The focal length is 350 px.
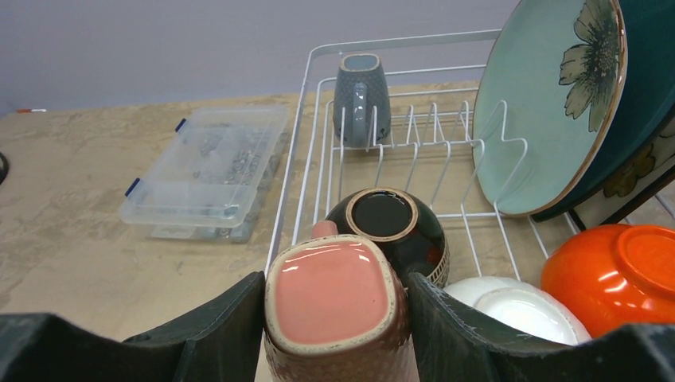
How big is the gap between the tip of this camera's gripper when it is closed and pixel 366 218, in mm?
110

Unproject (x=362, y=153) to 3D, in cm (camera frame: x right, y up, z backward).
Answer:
(2.4, 5.3, -43.9)

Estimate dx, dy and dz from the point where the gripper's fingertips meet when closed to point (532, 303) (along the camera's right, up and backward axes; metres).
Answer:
(0.107, -0.024, -0.044)

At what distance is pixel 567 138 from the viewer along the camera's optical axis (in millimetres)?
261

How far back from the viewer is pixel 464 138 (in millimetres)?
438

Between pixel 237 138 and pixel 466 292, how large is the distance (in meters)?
0.335

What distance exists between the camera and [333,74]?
0.559 metres

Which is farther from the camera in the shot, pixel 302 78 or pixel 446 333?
pixel 302 78

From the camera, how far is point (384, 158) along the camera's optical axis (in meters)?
0.427

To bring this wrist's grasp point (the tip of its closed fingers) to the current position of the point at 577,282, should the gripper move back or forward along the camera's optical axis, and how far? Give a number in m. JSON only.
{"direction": "forward", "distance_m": 0.082}

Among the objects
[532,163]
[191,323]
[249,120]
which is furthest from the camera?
[249,120]

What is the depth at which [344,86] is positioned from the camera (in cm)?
36.5

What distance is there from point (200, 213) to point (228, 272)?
0.249ft

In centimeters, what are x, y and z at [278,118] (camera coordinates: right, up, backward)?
(-8.4, 10.0, -44.8)

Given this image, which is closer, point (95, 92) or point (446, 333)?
point (446, 333)

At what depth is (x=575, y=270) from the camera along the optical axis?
0.232m

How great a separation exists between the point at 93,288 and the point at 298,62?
0.412 metres

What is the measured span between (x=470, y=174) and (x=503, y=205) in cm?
7.6

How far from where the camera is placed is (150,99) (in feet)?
2.016

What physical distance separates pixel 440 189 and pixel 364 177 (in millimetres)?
87

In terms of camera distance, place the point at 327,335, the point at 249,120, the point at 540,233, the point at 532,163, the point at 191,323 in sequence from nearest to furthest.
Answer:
the point at 191,323
the point at 327,335
the point at 532,163
the point at 540,233
the point at 249,120

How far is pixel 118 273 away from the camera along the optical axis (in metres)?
0.350

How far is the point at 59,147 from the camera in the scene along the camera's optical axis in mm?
531

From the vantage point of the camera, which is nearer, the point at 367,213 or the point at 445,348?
the point at 445,348

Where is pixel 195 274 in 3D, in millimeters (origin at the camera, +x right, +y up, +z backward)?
(-147, -78, -340)

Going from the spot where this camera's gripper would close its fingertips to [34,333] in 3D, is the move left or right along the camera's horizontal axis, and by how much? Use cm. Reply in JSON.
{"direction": "left", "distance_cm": 2.8}

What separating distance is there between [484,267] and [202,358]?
286 millimetres
